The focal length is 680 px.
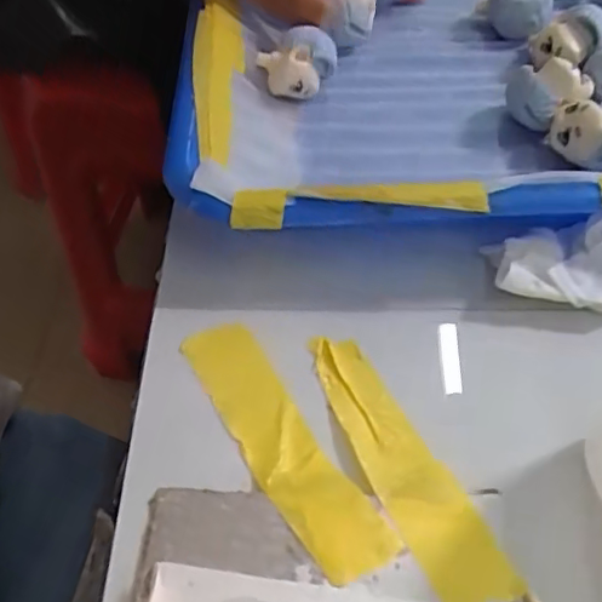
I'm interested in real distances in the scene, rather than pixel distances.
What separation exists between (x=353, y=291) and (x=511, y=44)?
0.135 metres

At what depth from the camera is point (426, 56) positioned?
0.276m

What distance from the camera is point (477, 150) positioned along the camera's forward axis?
244mm

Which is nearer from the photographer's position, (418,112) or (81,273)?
(418,112)

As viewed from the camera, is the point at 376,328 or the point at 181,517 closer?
the point at 181,517

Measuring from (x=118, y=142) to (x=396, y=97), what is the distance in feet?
1.341

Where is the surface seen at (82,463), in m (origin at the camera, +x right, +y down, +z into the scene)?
(-0.120, 0.090, 0.373)

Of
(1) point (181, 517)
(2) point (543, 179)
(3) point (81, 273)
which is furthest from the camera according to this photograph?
(3) point (81, 273)

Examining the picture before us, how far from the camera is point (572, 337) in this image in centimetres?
21.0

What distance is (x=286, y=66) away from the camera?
9.95 inches

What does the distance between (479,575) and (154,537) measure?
81 mm

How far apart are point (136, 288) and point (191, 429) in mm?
646

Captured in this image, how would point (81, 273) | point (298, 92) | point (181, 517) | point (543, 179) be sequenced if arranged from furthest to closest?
point (81, 273), point (298, 92), point (543, 179), point (181, 517)

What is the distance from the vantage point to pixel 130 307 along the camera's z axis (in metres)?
0.846

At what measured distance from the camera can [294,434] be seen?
0.620 ft

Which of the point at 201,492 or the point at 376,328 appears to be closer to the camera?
the point at 201,492

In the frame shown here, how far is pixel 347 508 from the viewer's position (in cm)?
17.4

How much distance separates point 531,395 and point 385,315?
0.062 m

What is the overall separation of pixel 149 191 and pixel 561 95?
18.56 inches

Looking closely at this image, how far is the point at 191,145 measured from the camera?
214 mm

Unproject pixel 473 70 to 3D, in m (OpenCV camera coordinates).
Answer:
(0.068, -0.091, 0.268)

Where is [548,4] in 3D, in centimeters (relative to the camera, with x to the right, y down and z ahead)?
(10.0, -12.0, 27.4)

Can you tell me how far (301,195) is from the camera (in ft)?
0.648
